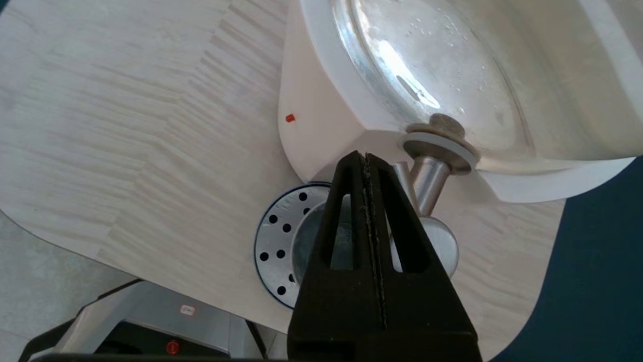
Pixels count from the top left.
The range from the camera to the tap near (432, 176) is 13.6cm.
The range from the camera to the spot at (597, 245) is 75.8cm.
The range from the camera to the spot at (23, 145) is 34.2cm.
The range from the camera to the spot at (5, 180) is 33.6cm.
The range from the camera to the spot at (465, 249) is 39.4cm.
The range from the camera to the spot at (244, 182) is 36.6cm.
